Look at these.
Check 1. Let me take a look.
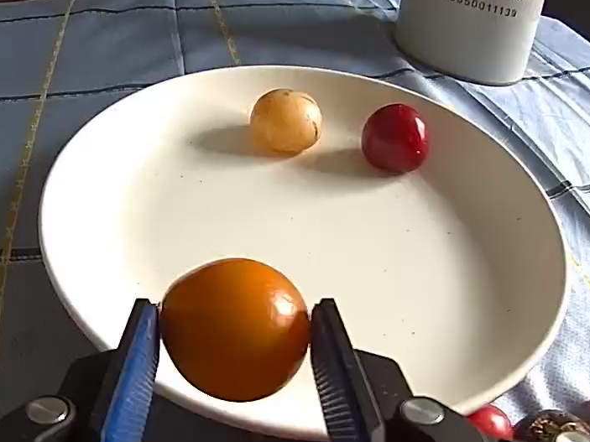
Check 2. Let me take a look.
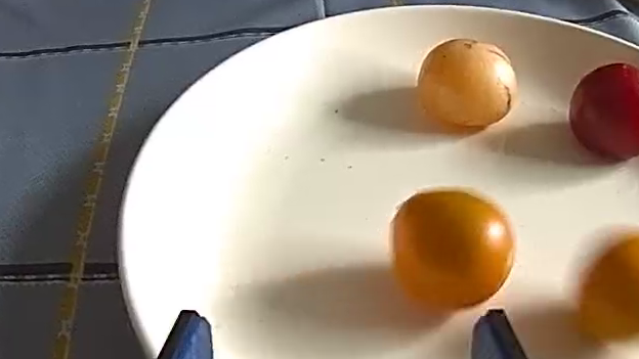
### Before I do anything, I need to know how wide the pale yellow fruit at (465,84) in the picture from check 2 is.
4.3 cm

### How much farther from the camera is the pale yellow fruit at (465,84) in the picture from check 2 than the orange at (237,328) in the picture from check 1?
14.4 cm

